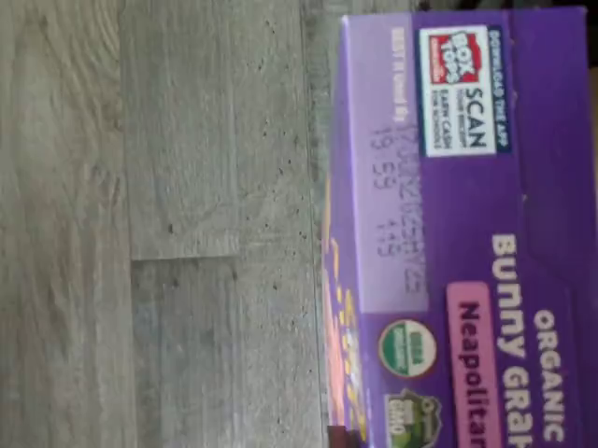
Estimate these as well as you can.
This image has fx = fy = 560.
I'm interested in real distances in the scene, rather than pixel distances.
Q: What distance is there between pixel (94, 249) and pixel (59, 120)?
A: 0.104m.
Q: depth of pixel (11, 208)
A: 0.441m.
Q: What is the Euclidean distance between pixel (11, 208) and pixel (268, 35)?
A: 0.241m.
